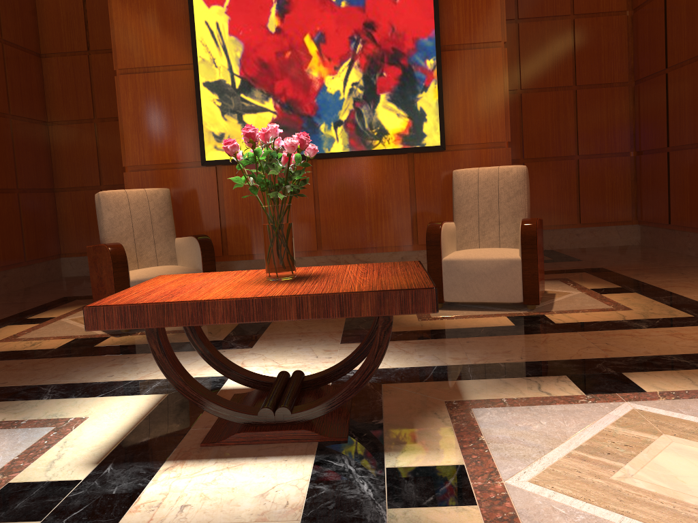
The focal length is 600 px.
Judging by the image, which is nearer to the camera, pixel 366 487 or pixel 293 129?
pixel 366 487

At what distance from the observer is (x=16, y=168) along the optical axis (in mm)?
6587

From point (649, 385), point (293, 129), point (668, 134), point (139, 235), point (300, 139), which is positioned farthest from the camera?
point (668, 134)

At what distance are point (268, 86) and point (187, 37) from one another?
0.79 metres

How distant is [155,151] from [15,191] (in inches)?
99.9

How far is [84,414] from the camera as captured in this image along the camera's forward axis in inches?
98.9

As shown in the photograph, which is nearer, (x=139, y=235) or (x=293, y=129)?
(x=139, y=235)

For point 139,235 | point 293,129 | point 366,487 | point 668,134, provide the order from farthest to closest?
point 668,134
point 293,129
point 139,235
point 366,487

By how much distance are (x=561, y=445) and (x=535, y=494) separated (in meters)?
0.34

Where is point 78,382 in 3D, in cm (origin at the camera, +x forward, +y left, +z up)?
(297, 133, -71)

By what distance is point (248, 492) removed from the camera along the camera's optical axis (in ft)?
5.79

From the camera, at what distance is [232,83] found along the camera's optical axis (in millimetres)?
4893

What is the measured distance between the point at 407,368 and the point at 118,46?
373 centimetres

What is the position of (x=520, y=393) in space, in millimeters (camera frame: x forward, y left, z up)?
(2437, -692, -632)

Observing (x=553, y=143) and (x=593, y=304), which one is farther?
(x=553, y=143)

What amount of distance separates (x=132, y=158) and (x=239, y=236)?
3.63 ft

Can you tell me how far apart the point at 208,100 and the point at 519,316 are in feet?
9.70

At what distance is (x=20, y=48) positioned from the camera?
22.3ft

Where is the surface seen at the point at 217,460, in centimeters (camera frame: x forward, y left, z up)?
(199, 44, -74)

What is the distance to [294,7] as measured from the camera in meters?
4.82

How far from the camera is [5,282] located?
631 centimetres

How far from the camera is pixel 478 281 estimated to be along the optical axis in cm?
404

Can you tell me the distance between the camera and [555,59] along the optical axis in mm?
6945
